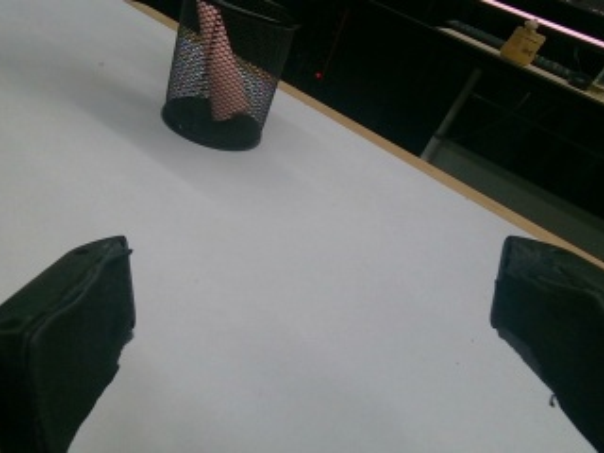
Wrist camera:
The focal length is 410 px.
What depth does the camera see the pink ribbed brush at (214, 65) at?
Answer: Looks like 276 mm.
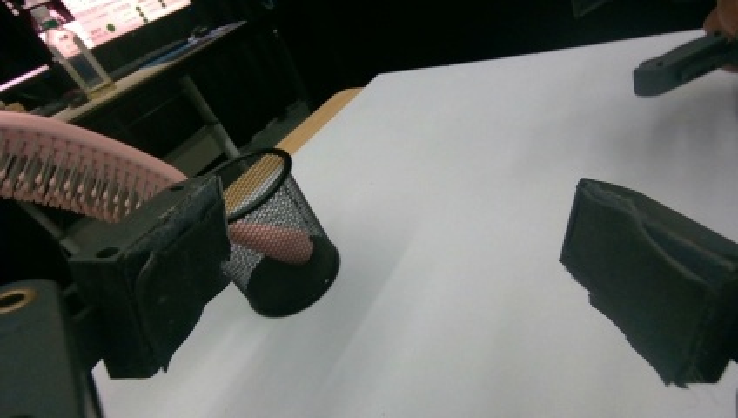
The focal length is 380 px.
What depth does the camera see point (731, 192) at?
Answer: Looks like 236 mm.
